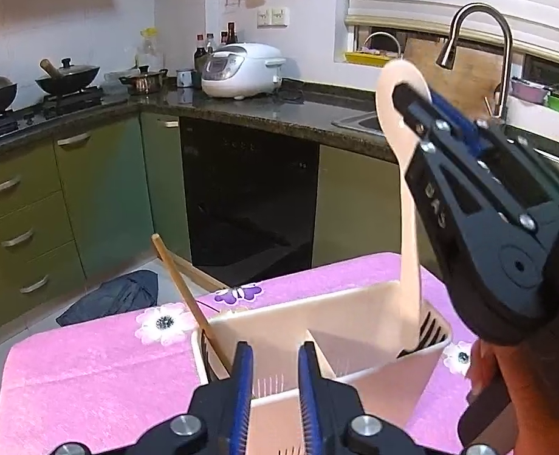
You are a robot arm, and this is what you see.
<question>Which is closer to where the photo was taken from, the spot at pixel (161, 292) or the cream utensil caddy at (381, 392)?</question>
<answer>The closer one is the cream utensil caddy at (381, 392).</answer>
<question>Has the pink flowered tablecloth at (96, 381) got more than 20 cm of space between it and the camera?</question>
<answer>yes</answer>
<question>I want to know how far the rice cooker at (242, 70) is from the camera. Answer in centimeters. No need to be exact.</question>
<answer>That's 126 cm.</answer>
<question>What's the range from the camera to the black slotted utensil at (427, 335) in centimeters? No need to be exact.</question>
<answer>I'd say 22 cm.</answer>
<question>depth from camera for the spot at pixel (350, 90)
Answer in centimeters. No need to be exact.</question>
<answer>Its depth is about 144 cm.</answer>
<question>Along the viewing direction, how far away is the spot at pixel (4, 13) in centimeters? No need to be exact.</question>
<answer>Around 118 cm.</answer>
